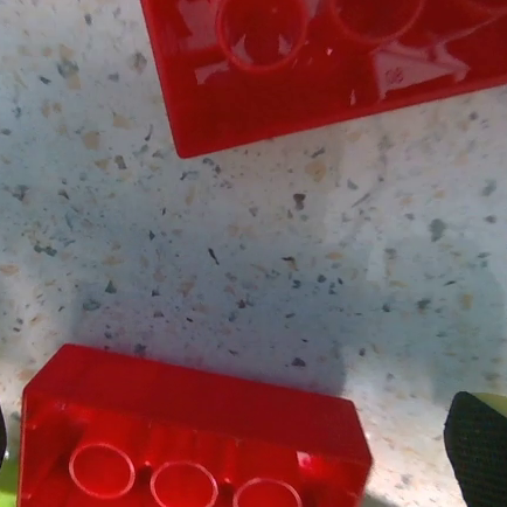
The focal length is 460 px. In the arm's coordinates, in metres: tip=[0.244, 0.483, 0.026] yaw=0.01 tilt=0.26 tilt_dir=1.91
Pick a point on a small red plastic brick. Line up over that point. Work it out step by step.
Small red plastic brick: pixel (134, 440)
Spot straight below the gripper: (224, 417)
Offset right in the picture: about -0.017 m
Offset up in the picture: about -0.001 m
Picture right, in the arm's axes = (cos(yaw), sin(yaw)) = (cos(0.01), sin(0.01)) = (1.000, 0.010)
Picture up, in the arm's axes = (-sin(yaw), cos(yaw)) = (-0.010, 1.000)
Move = offset right * picture right + offset up * picture up = -0.017 * (1.000, 0.010) + (-0.001) * (-0.010, 1.000) = (-0.017, -0.001) m
New position = tip + move = (0.244, 0.483) + (-0.017, -0.001) = (0.227, 0.482) m
Length of the move = sqrt((-0.017)^2 + (-0.001)^2) = 0.017 m
Lined up before moving (within 0.02 m)? 0.017 < 0.02, so yes
